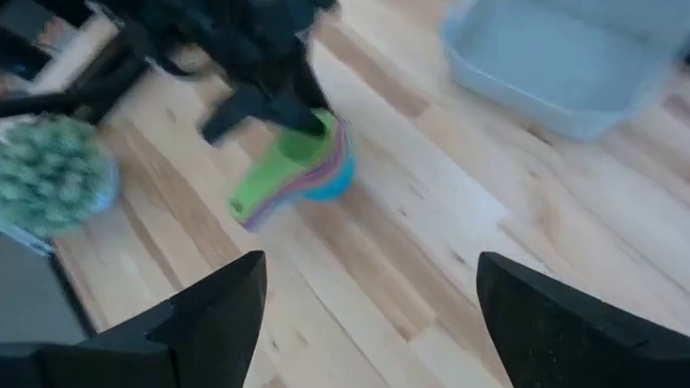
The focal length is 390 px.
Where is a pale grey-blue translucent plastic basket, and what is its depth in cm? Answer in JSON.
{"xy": [565, 49], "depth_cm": 42.8}
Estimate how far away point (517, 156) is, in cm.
42.2
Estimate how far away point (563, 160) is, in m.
0.408
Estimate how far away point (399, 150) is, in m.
0.464
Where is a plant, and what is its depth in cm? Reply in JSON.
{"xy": [46, 184], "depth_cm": 46.7}
